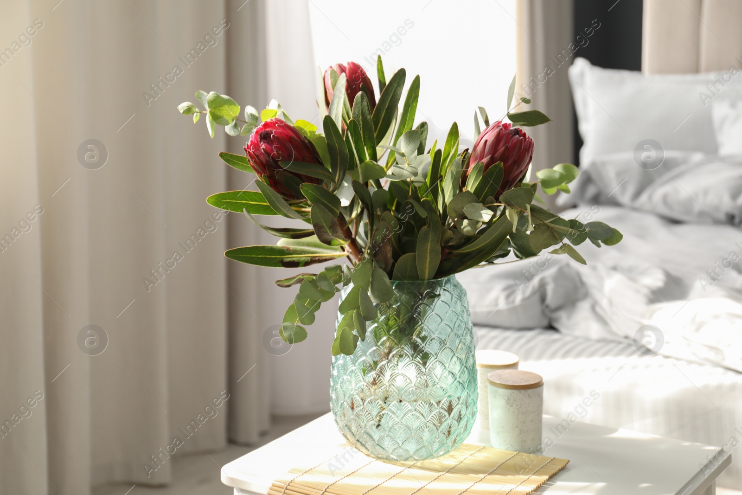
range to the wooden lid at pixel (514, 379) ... 1.428 metres.
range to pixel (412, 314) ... 1.312 metres.
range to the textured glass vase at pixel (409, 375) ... 1.304 metres.
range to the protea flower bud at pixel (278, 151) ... 1.197 metres.
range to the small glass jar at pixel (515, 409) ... 1.428 metres.
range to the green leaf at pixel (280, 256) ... 1.343 metres.
